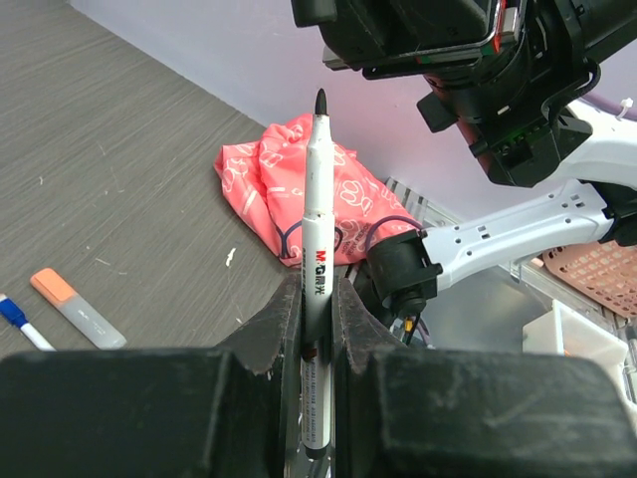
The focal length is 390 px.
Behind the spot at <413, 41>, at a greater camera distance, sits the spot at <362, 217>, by 43.4 cm.
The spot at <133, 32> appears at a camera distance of 71.1 cm.
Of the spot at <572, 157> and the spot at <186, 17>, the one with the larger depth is the spot at <186, 17>.
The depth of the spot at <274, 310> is 10.6 cm.
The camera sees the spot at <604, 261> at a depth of 70.7 cm.
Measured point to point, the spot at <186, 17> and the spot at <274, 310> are 73.6 cm apart.
